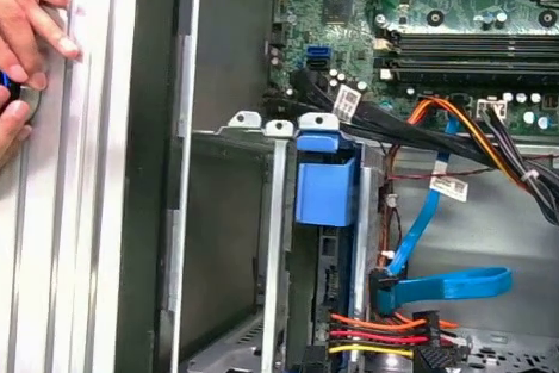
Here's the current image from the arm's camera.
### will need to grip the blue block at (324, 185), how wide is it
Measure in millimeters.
24 millimeters

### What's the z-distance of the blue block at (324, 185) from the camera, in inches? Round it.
8 inches

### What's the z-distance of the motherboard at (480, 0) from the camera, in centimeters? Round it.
33 centimeters

